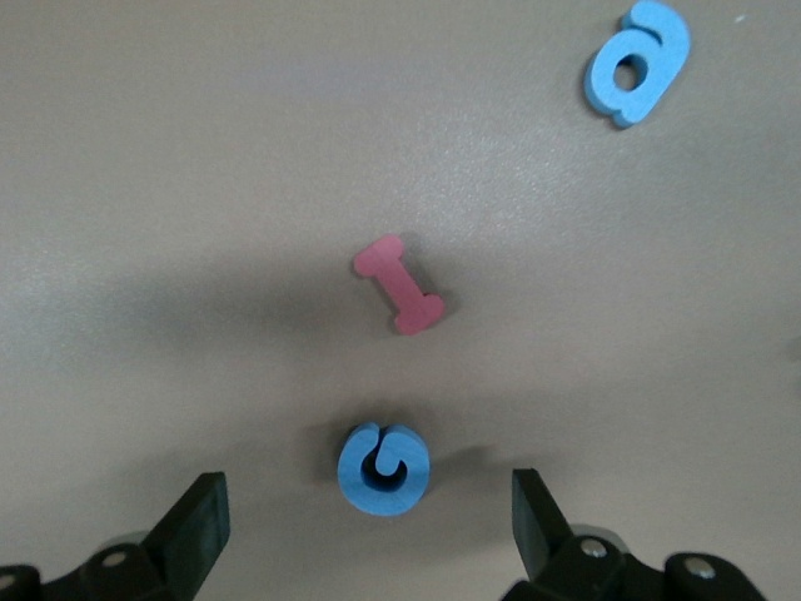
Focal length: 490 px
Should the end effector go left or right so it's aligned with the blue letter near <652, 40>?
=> right
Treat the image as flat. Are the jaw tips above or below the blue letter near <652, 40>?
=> below
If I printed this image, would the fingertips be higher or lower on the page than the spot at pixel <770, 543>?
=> higher
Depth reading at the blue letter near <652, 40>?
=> about 14.6 centimeters
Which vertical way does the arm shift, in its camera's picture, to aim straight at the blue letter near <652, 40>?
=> up
